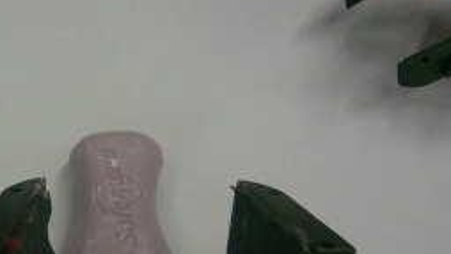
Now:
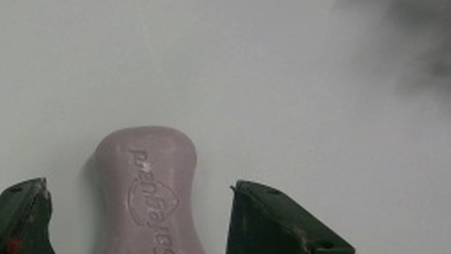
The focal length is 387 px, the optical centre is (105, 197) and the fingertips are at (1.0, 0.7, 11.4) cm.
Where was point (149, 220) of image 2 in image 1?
[114, 208]
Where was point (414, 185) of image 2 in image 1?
[365, 189]
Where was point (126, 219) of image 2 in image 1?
[93, 207]
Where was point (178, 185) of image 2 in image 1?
[142, 179]
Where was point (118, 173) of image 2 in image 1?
[88, 168]
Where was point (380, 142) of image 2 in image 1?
[334, 152]
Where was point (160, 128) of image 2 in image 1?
[130, 133]
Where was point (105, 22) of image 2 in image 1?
[89, 47]
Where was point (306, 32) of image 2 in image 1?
[269, 58]
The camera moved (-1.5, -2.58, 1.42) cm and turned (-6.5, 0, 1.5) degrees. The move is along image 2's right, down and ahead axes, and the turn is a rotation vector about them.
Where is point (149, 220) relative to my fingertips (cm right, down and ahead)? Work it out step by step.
In image 1: (114, 208)
Lens distortion: small
Corrected for the turn = (114, 208) rotated by (6.5, 0, -1.5) degrees = (114, 164)
Parallax in y = 164 − 220 = -56 px
Pixels from centre = 164 − 197 = -33 px
Depth = (focal length × move down − pixels from centre × move ahead) / parallax = (387 × (-2.58) − (-33) × 1.42) / (-56) = (-998.46 − (-46.86)) / (-56) = -951.6 / (-56) = 17.0 cm
Right of the camera = (x − centre x) × depth / focal length = (149 − 105) × 17.0 / 387 = 1.9 cm
Down from the camera = (y − centre y) × depth / focal length = (220 − 197) × 17.0 / 387 = 1.0 cm
Offset = (right, down, depth) − fingertips = (1.9, 1.0, 17.0) − (1.0, 0.7, 11.4) = (0.9, 0.3, 5.6) cm
Between the fingers? no
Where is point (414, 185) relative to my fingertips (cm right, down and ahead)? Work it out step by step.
In image 1: (365, 189)
Lens distortion: small
Corrected for the turn = (365, 189) rotated by (6.5, 0, -1.5) degrees = (367, 138)
Parallax in x = 367 − 414 = -47 px
Pixels from centre = 367 − 105 = 262 px
Depth = (focal length × move right − pixels from centre × move ahead) / parallax = (387 × (-1.5) − 262 × 1.42) / (-47) = (-580.5 − 372.04) / (-47) = -952.54 / (-47) = 20.3 cm
Right of the camera ≈ 16.4 cm
Down from the camera ≈ -0.6 cm
Offset = (right, down, depth) − fingertips = (16.4, -0.6, 20.3) − (1.0, 0.7, 11.4) = (15.4, -1.3, 8.9) cm
Between the fingers? no
